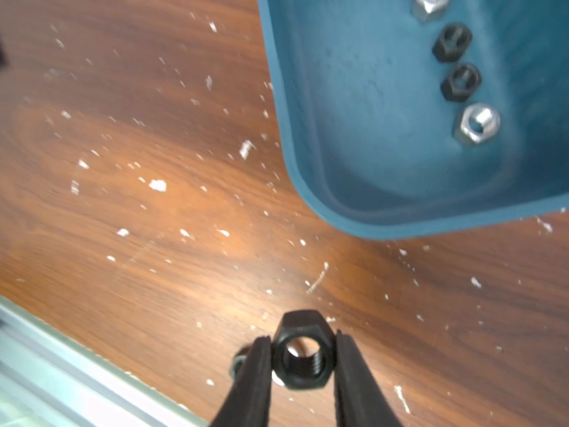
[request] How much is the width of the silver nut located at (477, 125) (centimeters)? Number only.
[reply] 2.8
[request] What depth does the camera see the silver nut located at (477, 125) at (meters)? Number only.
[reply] 0.172
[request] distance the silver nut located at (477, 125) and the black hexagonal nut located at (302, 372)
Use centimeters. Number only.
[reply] 19.2
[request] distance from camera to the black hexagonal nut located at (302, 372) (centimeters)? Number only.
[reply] 9.2
